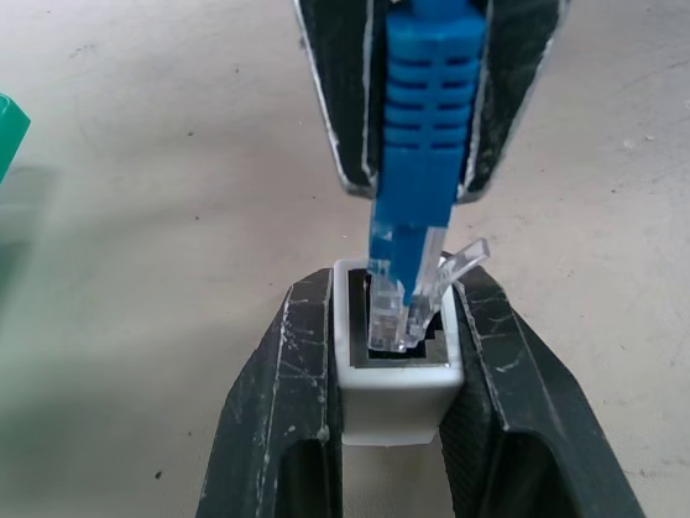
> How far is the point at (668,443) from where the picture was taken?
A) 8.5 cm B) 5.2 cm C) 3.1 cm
A) 8.5 cm
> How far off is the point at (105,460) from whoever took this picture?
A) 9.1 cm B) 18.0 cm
A) 9.1 cm
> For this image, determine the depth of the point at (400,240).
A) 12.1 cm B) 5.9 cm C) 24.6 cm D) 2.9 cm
B) 5.9 cm
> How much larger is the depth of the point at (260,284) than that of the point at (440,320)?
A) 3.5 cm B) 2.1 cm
A) 3.5 cm
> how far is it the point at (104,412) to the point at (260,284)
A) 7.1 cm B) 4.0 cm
B) 4.0 cm
